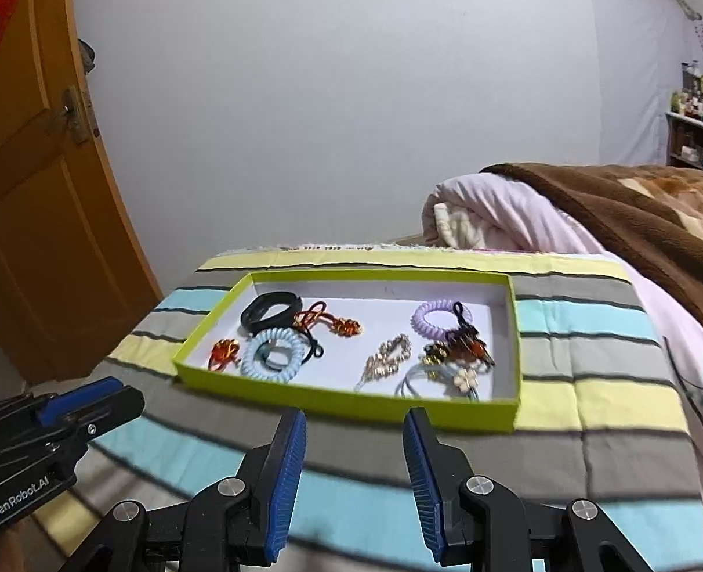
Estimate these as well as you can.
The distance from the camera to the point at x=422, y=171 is 1.32 m.
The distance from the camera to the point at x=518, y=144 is 1.31 m.
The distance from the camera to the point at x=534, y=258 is 0.38 m.
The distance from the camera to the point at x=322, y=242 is 1.40 m.
